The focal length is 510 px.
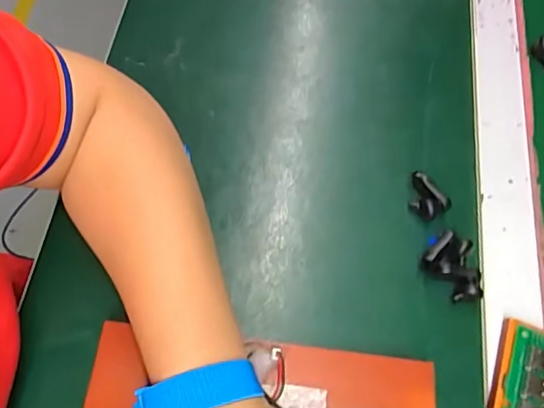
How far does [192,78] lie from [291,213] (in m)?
0.136

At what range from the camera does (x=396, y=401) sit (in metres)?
0.301

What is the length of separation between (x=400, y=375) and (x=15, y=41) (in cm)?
28.0

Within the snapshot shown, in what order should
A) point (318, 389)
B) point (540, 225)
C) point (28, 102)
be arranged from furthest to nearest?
point (540, 225) → point (318, 389) → point (28, 102)

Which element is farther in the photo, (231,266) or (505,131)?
(505,131)

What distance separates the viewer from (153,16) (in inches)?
16.60

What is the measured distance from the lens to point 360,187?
377 millimetres

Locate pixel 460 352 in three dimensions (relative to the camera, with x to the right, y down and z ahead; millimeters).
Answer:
(122, 95, 333)

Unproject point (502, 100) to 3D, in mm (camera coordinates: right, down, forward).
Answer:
(187, -84, 415)

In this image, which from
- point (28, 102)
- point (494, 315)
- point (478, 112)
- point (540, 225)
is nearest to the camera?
point (28, 102)

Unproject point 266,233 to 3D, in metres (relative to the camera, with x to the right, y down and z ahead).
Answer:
(-0.004, 0.020, 0.352)

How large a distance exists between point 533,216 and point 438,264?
9.1 centimetres

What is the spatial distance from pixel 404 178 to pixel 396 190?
13 mm

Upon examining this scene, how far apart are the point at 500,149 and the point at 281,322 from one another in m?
0.217

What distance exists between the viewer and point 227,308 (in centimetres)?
27.2

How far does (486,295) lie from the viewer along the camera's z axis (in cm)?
34.1

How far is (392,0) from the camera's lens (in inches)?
17.80

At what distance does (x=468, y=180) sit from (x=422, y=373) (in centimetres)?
15.3

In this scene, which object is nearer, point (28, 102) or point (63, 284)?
point (28, 102)

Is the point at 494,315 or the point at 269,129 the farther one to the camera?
the point at 269,129

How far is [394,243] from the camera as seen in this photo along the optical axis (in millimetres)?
361

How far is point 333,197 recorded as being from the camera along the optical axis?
0.370 m

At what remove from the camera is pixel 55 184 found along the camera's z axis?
0.965 feet
